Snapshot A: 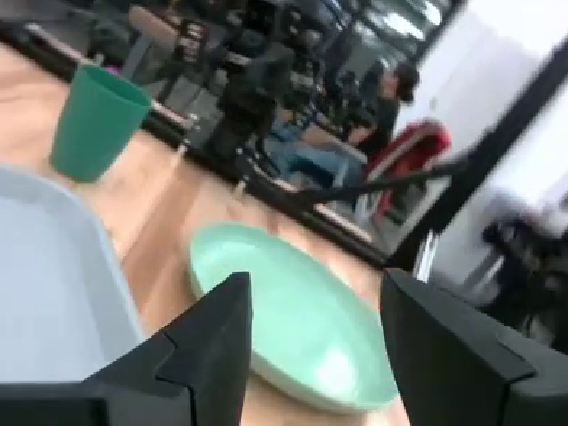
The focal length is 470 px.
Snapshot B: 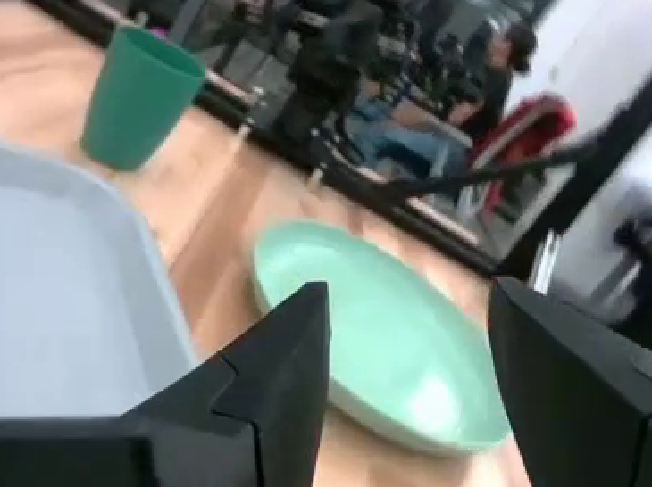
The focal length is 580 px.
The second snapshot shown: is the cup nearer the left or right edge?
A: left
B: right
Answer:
A: left
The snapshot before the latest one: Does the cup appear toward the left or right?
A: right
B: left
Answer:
B: left
